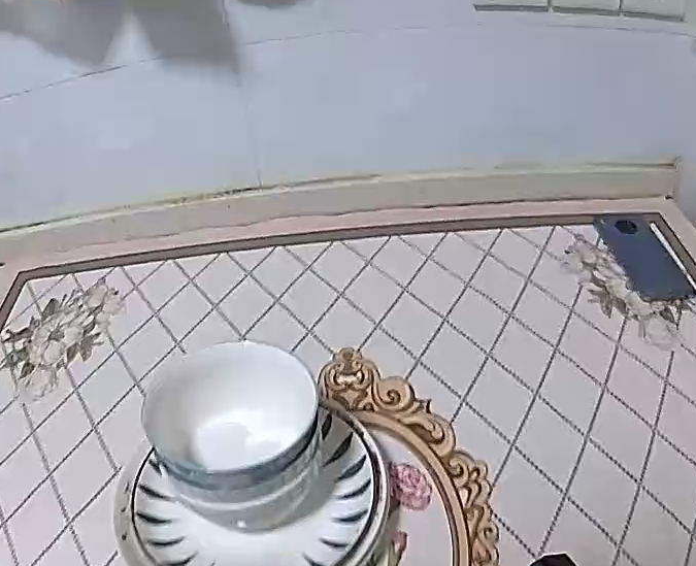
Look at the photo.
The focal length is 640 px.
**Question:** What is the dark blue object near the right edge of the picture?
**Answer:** It looks like a phone.

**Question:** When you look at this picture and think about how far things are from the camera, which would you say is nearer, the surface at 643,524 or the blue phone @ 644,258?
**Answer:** The surface at 643,524

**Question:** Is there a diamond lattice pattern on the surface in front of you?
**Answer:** Yes, there is.

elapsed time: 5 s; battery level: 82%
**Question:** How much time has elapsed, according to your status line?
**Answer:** The elapsed time is 5 seconds.

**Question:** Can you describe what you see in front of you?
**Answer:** I see white bowls stacked on plates with dark markings, resting on a patterned tabletop with floral designs, with a dark blue phone-like object off to the right and a pale wall behind.

